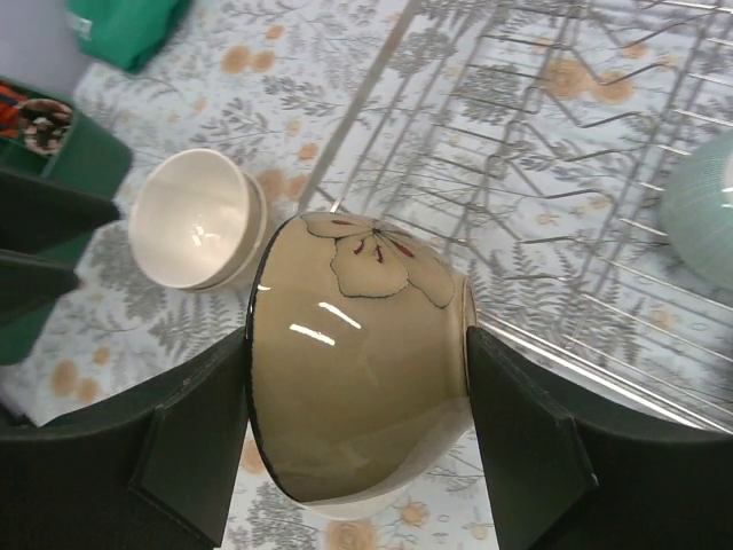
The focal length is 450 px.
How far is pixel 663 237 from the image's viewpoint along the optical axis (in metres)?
0.321

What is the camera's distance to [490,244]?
1.189 ft

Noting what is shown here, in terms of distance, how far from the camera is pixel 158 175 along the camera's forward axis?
1.249 feet

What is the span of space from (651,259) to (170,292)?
1.418 feet

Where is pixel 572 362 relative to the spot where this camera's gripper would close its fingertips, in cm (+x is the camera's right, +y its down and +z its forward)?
(14.8, 4.0, 17.1)

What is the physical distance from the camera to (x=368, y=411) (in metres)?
0.127

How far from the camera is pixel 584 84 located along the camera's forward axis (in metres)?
0.370

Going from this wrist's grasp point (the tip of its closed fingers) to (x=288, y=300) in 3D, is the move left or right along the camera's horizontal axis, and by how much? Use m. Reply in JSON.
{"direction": "left", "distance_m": 0.022}

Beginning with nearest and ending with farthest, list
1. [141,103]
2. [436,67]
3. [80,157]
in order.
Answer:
[436,67]
[80,157]
[141,103]

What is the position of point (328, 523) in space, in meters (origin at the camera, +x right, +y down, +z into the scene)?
(-0.030, 0.190, 0.349)

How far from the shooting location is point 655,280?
0.315 meters

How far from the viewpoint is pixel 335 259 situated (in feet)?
0.461

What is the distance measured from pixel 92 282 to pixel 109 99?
0.829 feet

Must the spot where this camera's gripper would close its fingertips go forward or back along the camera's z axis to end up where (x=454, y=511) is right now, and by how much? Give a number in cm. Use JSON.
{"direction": "forward", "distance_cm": 17.2}

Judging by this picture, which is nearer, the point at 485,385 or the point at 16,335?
the point at 485,385

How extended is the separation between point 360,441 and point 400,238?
6.9 centimetres

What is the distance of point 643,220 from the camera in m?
0.329

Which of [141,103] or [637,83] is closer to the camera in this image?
[637,83]

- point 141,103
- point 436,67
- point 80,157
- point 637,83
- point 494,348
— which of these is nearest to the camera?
point 494,348

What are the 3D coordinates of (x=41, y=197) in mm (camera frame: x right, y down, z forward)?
(-191, -48, 262)

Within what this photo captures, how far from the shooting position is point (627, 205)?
1.099 ft

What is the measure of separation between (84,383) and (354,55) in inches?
17.49

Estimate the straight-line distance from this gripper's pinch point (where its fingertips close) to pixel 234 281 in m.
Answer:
0.242

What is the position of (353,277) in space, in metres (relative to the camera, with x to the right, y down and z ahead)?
(-0.004, -0.001, 0.137)

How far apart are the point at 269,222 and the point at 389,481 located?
0.898ft

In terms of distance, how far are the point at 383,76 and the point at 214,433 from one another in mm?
414

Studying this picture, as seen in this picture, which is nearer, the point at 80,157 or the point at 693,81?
the point at 693,81
